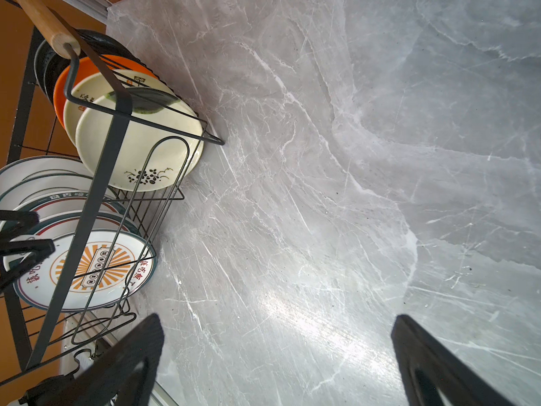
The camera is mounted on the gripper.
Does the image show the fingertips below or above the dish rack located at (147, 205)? below
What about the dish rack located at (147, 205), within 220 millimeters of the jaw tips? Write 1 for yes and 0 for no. 0
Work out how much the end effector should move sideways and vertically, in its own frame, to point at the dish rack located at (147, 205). 260 millimeters to the left / 131 millimeters down
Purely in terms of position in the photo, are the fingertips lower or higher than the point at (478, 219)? lower
